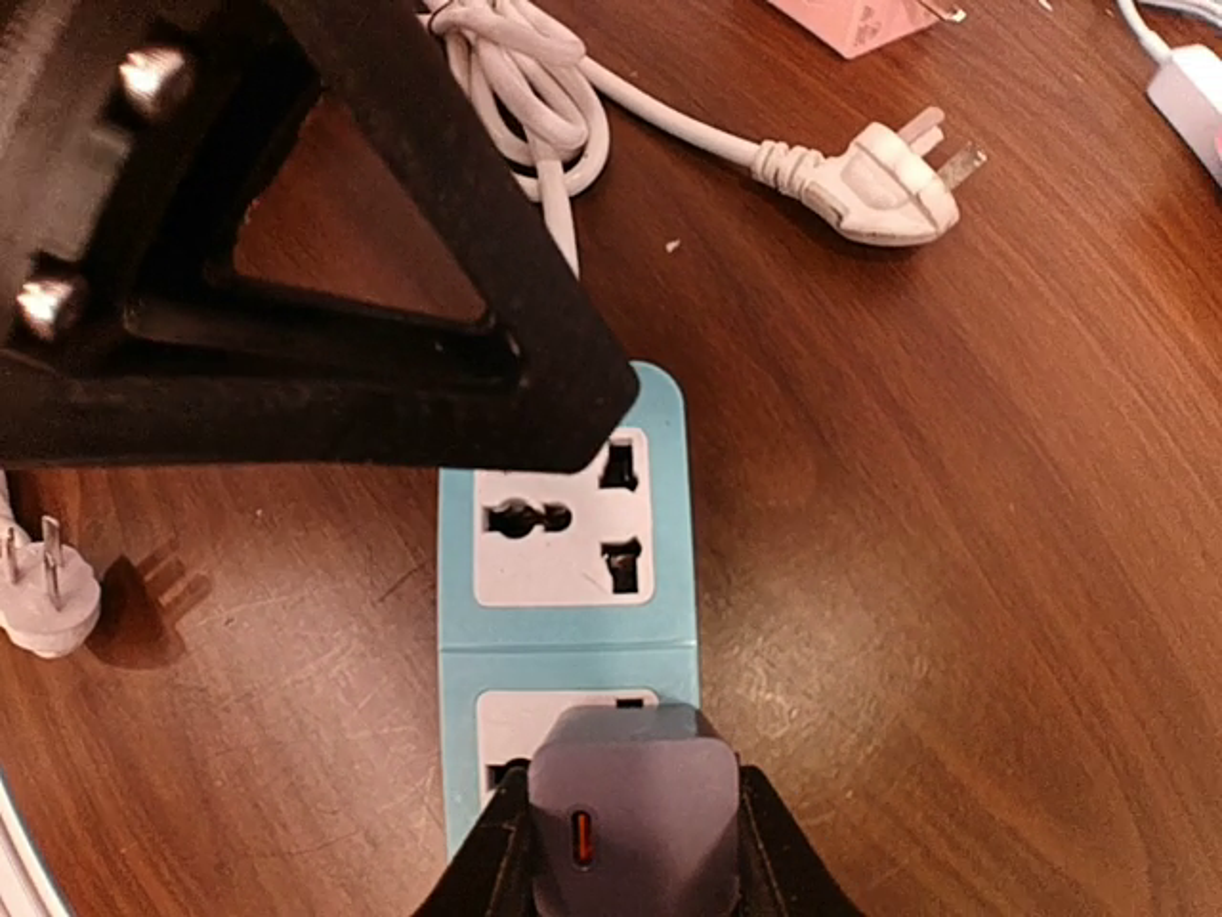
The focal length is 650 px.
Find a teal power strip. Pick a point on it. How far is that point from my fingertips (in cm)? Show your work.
Where the fingertips would meet: at (630, 801), depth ~ 9.2 cm
Teal power strip: at (638, 650), depth ~ 11.3 cm
Forward = object depth - fingertip depth = 11.3 - 9.2 = 2.1 cm
Right of the fingertips ~ 0.2 cm
Down from the fingertips ~ -1.9 cm
Distance = sqrt(forward**2 + right**2 + down**2) = sqrt(2.1**2 + 0.2**2 + (-1.9)**2) = 2.8 cm
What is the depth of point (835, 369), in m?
0.159
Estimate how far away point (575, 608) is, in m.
0.116
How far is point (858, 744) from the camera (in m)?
0.135
